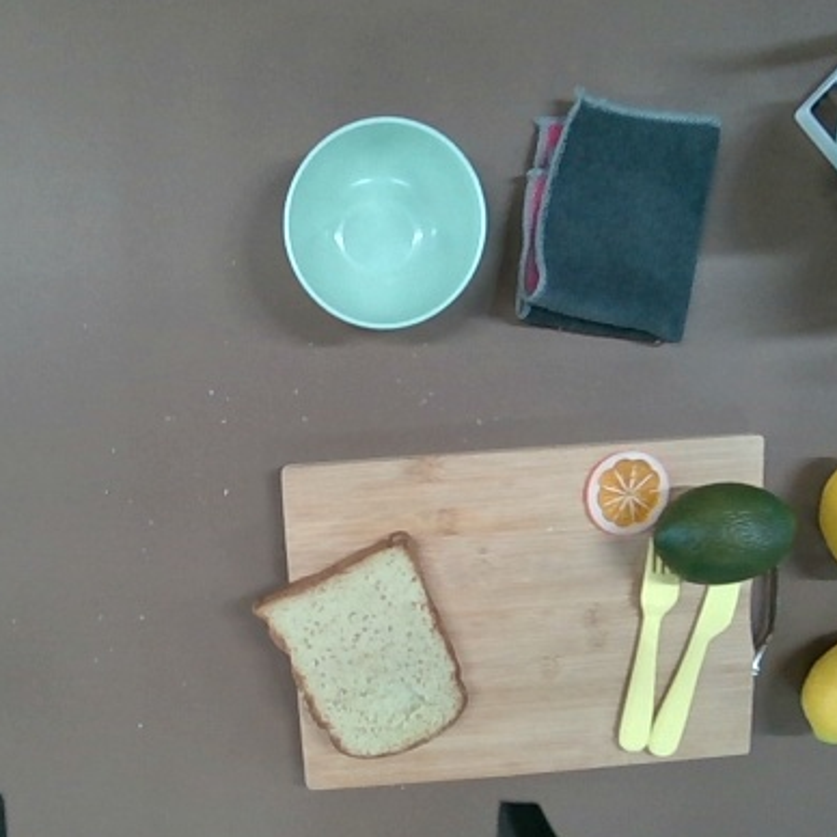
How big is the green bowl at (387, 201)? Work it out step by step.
Real size ≈ 12.0 cm
Opposite edges: (311, 296), (458, 150)
Apparent size = sqrt((458 - 311)^2 + (296 - 150)^2) = 207 px
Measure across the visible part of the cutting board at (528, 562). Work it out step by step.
Real size ≈ 23.9 cm
Opposite edges: (521, 448), (543, 771)
Apparent size = sqrt((543 - 521)^2 + (771 - 448)^2) = 324 px
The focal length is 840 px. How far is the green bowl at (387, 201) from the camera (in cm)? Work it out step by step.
Distance from the camera = focal length * real size / apparent size = 840 * 12.0 / 207 = 48.7 cm
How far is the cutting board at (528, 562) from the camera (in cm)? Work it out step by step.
Distance from the camera = focal length * real size / apparent size = 840 * 23.9 / 324 = 62.0 cm
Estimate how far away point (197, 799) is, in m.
0.622
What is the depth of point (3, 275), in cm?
54.3
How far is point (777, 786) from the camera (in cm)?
62.8
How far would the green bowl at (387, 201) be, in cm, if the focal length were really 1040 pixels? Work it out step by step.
Distance from the camera = focal length * real size / apparent size = 1040 * 12.0 / 207 = 60.3 cm
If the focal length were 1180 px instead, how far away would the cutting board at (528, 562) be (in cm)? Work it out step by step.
Distance from the camera = focal length * real size / apparent size = 1180 * 23.9 / 324 = 87.0 cm
